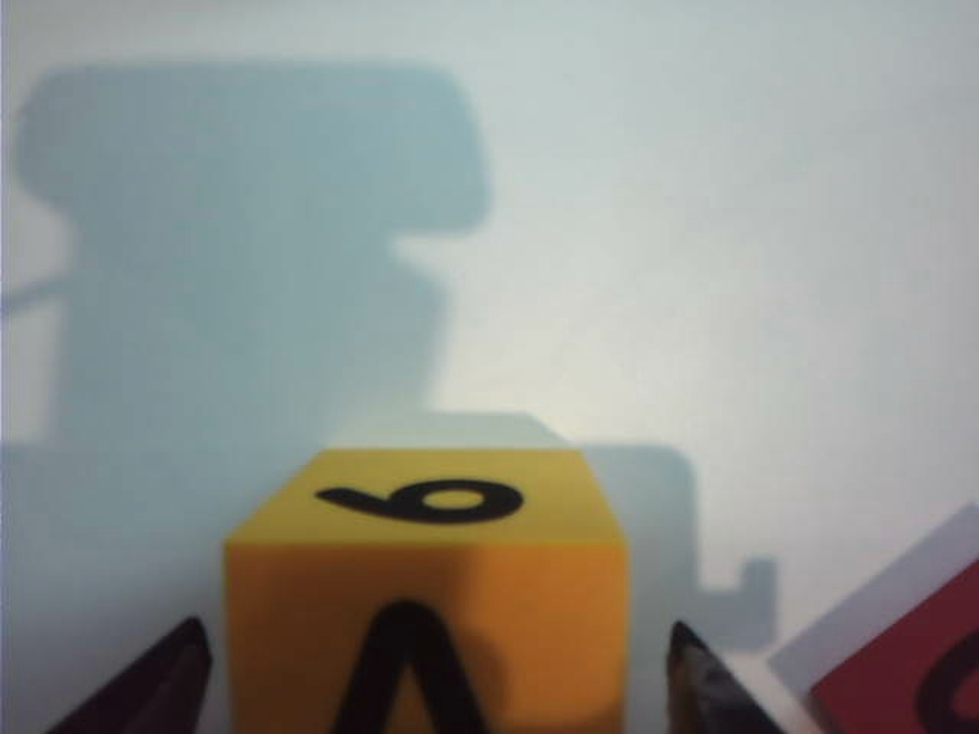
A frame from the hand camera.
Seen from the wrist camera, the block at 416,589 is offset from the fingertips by 0.001 metres to the left.
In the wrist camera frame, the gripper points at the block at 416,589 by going up.
